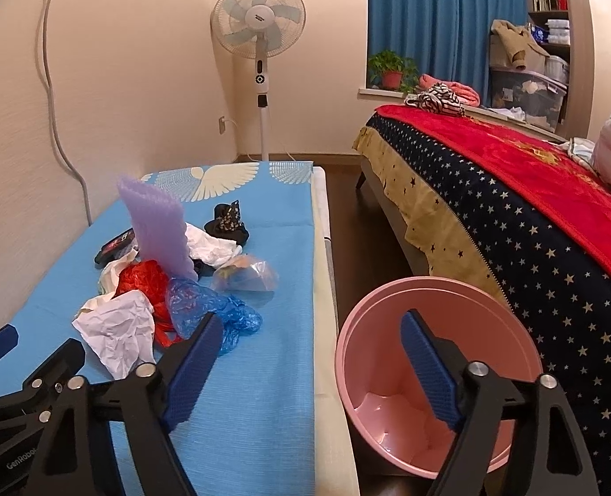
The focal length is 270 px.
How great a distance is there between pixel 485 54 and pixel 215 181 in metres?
2.566

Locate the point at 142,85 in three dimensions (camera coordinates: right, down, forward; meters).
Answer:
(-0.448, -0.442, 0.543)

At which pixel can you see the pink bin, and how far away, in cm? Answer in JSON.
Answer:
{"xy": [435, 300], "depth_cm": 33.0}

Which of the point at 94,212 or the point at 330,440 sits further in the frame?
the point at 94,212

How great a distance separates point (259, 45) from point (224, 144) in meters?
0.567

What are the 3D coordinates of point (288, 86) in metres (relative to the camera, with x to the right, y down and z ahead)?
(-0.104, -0.930, 1.367)

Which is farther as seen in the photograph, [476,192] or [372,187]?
[372,187]

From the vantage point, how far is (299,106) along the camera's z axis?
144.4 cm

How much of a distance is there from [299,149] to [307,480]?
1655mm

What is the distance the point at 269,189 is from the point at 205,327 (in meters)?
0.448

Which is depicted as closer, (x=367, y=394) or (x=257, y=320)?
(x=257, y=320)

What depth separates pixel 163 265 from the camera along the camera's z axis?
268 mm

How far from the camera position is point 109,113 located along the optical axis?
443 mm

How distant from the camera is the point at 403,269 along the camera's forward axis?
910 millimetres

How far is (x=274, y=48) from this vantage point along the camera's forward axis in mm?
1055

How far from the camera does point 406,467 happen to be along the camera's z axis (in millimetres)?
148

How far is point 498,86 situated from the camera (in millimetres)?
1616

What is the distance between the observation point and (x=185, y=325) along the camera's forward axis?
0.786 ft
